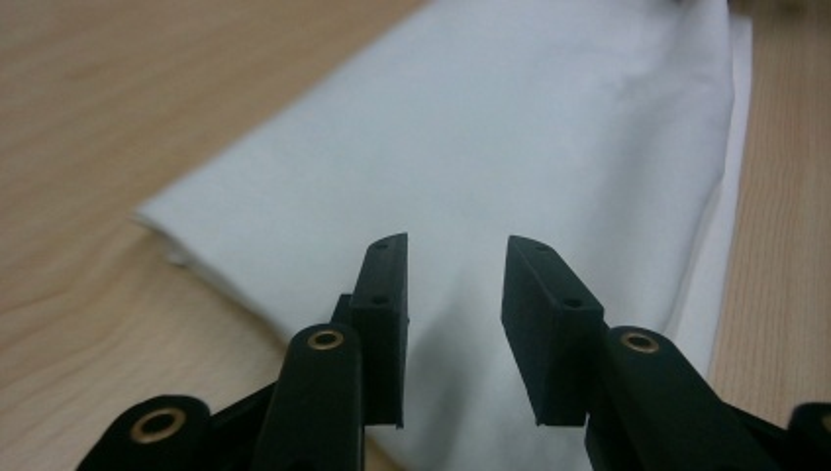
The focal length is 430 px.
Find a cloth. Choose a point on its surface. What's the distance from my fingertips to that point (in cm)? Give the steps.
Where the fingertips would meet: pixel (451, 264), depth ~ 11.4 cm
Cloth: pixel (510, 148), depth ~ 19.9 cm
Forward = object depth - fingertip depth = 19.9 - 11.4 = 8.5 cm
Right of the fingertips ~ 3.5 cm
Down from the fingertips ~ -4.9 cm
Distance = sqrt(forward**2 + right**2 + down**2) = sqrt(8.5**2 + 3.5**2 + (-4.9)**2) = 10.4 cm
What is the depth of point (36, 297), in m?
0.138
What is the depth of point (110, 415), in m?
0.119
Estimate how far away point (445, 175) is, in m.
0.185
